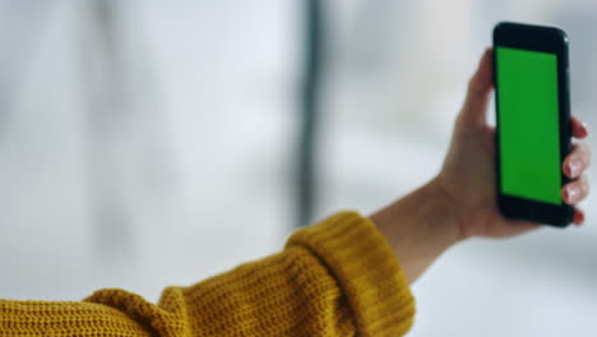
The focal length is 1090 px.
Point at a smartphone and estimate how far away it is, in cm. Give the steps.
Pixel: (532, 121)
Endpoints: (527, 24), (535, 221)
Size in the image = √((535 - 527)² + (221 - 24)²) = 197 px
Actual size ≈ 13.5 cm
Distance from the camera = focal length · actual size / size in the image = 1090 · 13.5 / 197 = 74.7 cm
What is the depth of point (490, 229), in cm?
79.0
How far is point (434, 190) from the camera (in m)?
0.79
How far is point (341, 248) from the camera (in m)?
0.71
